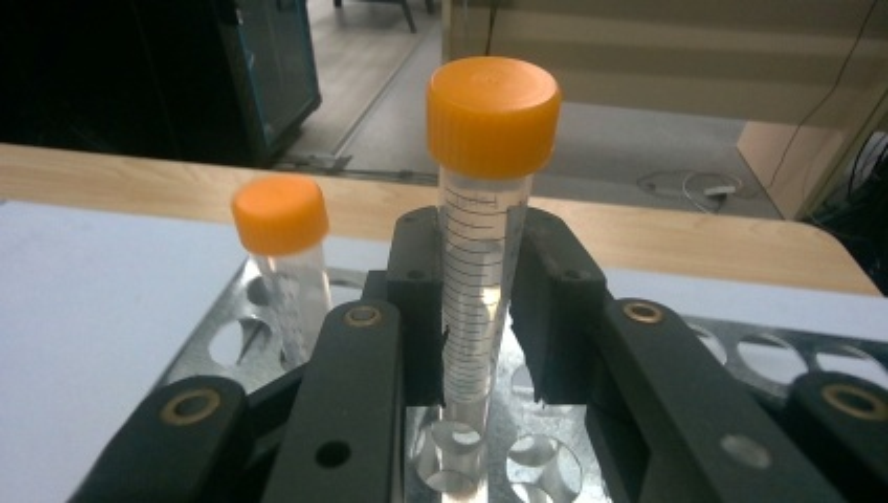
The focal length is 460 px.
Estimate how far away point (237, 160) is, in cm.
144.7
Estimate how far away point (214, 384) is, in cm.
6.0
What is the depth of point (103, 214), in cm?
31.3
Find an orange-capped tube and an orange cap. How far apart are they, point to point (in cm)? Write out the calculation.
Orange-capped tube: pixel (279, 210), depth ≈ 10.3 cm
Orange cap: pixel (491, 95), depth ≈ 6.3 cm
Offset in the image plane ≈ 4.5 cm
Depth offset = 10.3 − 6.3 = 4.0 cm
Straight-line distance = √(offset in the image plane² + depth offset²) = √(4.5² + 4.0²) = 6.0 cm
